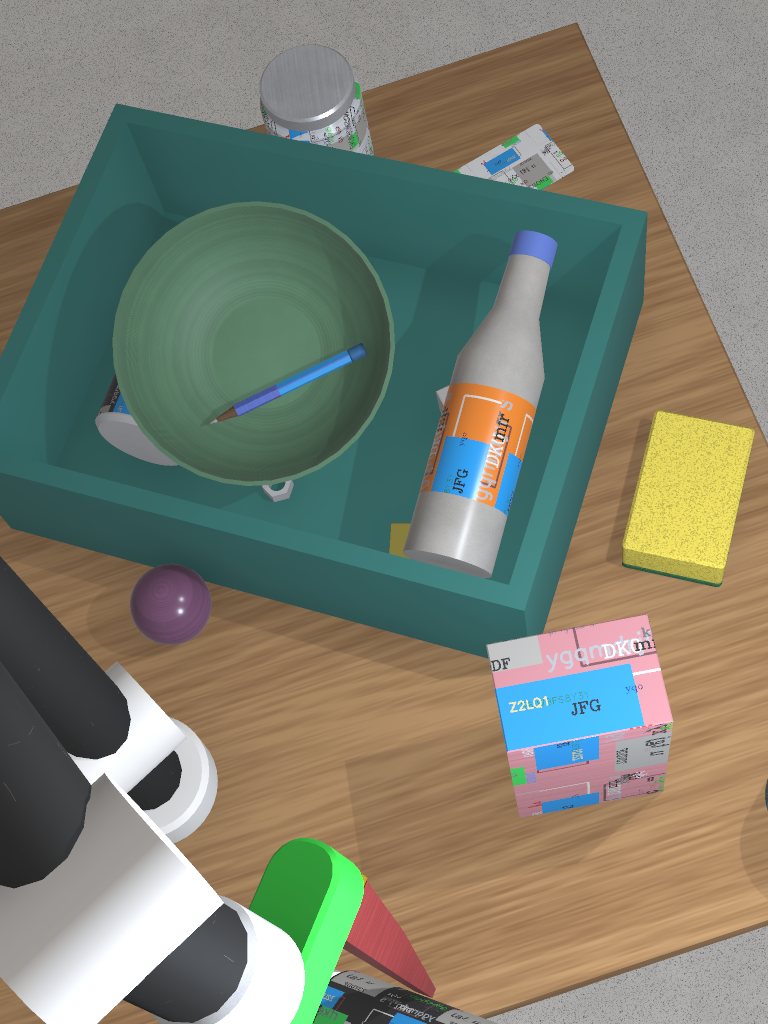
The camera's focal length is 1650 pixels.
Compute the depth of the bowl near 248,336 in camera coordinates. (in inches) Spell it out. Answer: Forty-six inches.
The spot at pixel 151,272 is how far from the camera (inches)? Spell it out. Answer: Forty-five inches.
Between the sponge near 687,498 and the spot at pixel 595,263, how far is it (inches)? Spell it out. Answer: Seven inches.
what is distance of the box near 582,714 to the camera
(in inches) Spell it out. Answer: Thirty-seven inches.
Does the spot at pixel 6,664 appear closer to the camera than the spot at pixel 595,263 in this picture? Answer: Yes.
